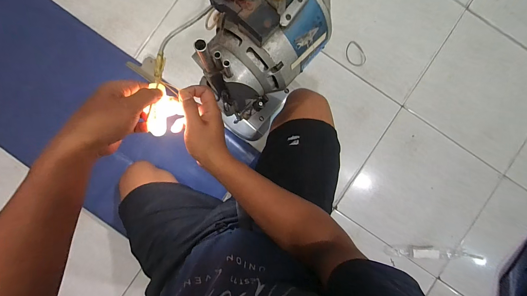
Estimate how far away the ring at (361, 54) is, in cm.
80.1
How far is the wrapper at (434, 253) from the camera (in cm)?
79.5
